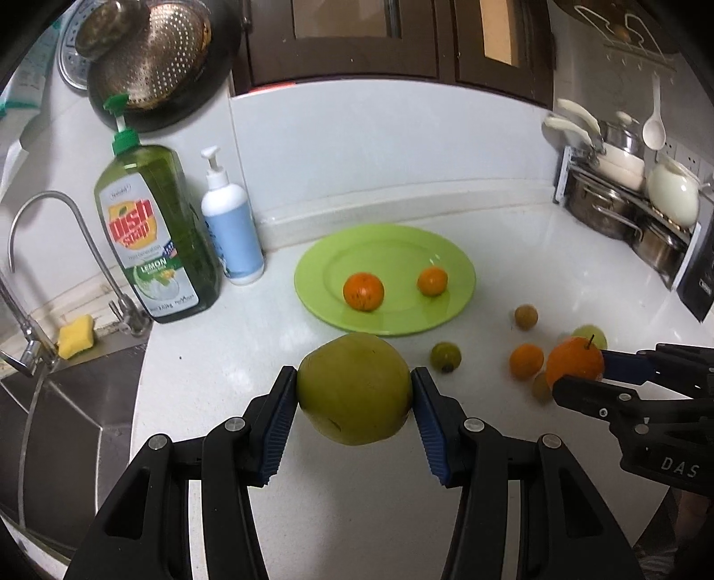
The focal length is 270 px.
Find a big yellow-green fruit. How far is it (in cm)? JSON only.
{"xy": [353, 383], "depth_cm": 9.6}
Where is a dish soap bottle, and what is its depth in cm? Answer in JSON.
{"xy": [224, 206], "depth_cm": 27.8}
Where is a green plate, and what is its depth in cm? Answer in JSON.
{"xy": [392, 252], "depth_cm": 37.9}
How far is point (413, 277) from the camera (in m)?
0.33
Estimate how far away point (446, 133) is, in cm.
39.1
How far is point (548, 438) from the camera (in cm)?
6.2
